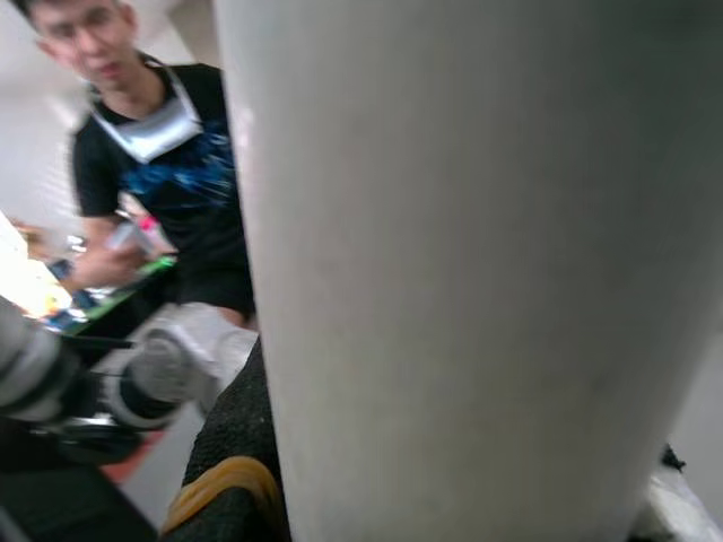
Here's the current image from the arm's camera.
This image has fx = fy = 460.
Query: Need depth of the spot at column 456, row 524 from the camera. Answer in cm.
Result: around 6.2 cm
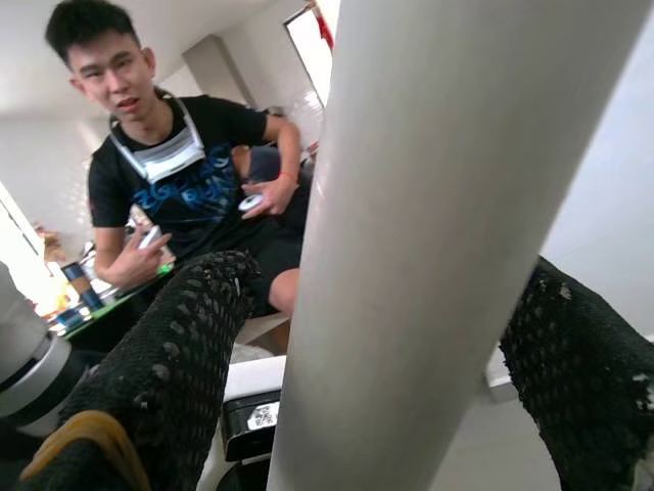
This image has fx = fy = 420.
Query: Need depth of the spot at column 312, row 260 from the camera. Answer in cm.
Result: around 7.0 cm
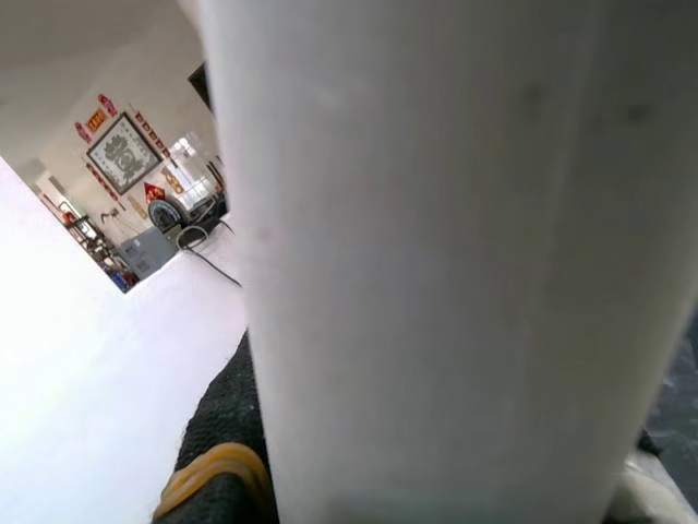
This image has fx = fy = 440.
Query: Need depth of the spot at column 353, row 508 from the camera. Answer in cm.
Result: around 6.4 cm
